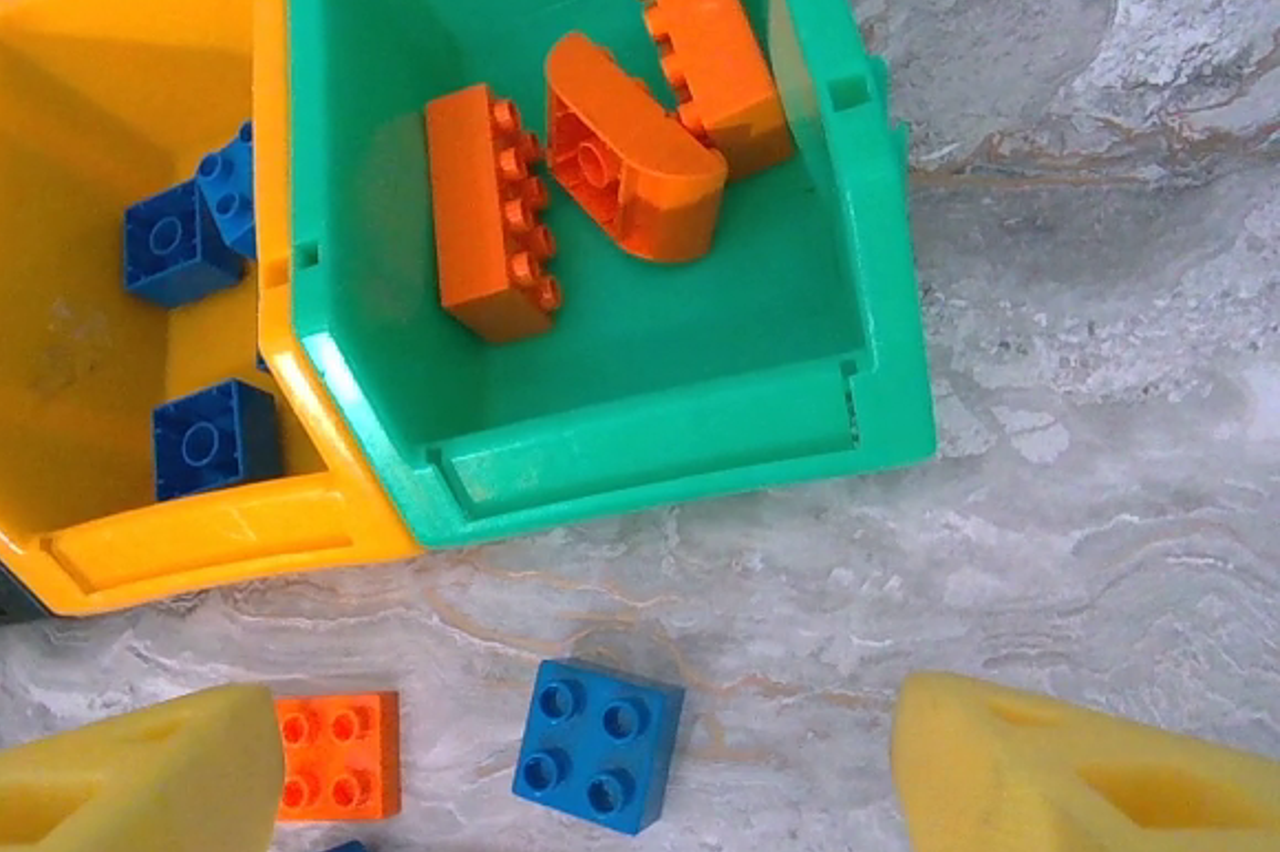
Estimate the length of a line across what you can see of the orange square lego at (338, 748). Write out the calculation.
Physical size ≈ 3.2 cm
Edge pixels: (338, 694), (338, 822)
Apparent size = 822 - 694 = 128 px
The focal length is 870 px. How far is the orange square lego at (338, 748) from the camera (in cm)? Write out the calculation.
Depth = focal length * physical size / apparent size = 870 * 3.2 / 128 = 21.8 cm
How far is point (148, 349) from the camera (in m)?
0.287
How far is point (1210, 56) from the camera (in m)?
0.203
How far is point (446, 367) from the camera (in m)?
0.220
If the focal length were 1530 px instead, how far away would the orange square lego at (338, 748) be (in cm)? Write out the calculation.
Depth = focal length * physical size / apparent size = 1530 * 3.2 / 128 = 38.2 cm
